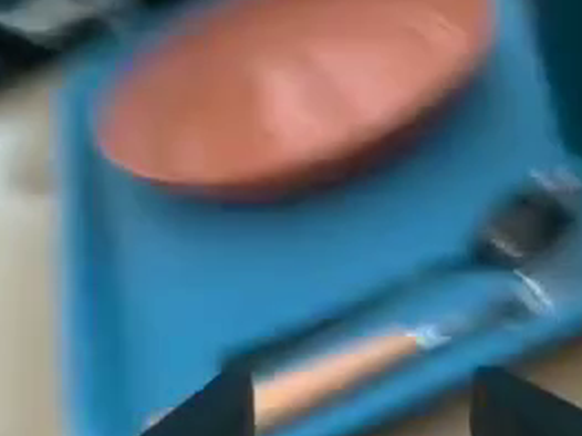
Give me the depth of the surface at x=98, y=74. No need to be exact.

About 57 cm.

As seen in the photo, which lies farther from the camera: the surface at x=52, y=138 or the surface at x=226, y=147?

The surface at x=52, y=138.

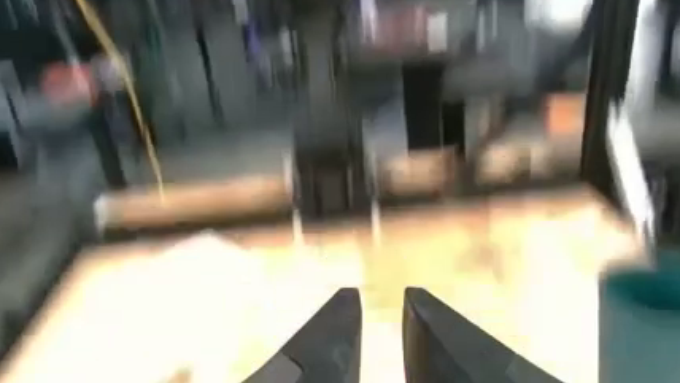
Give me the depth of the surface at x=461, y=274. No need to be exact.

About 60 cm.

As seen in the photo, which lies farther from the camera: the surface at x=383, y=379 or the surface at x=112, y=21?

The surface at x=112, y=21.

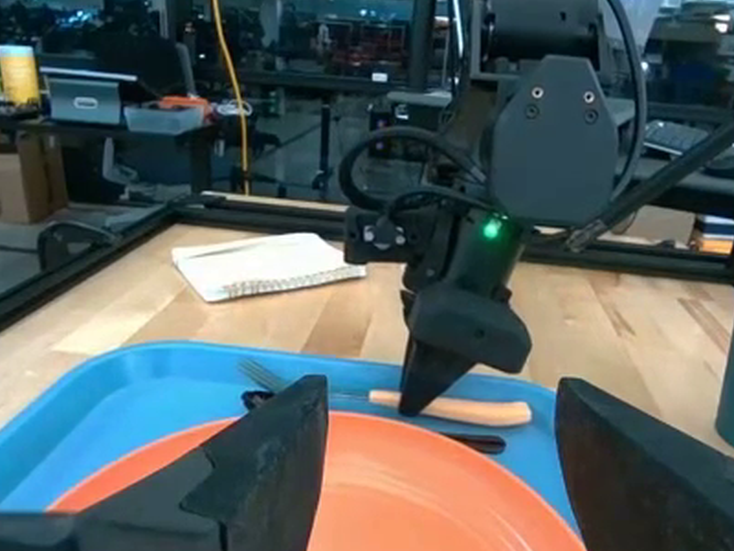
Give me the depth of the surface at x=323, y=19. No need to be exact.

About 360 cm.

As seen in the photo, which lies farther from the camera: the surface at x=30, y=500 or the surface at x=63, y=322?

The surface at x=63, y=322.

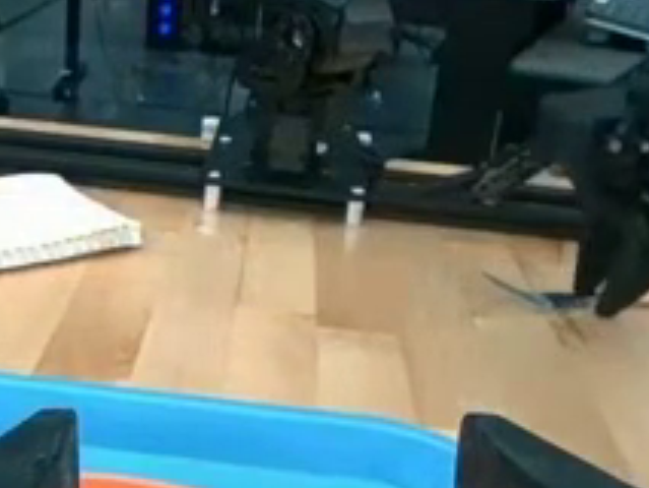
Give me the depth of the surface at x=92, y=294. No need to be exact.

About 58 cm.

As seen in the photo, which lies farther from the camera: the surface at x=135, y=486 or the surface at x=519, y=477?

The surface at x=135, y=486.

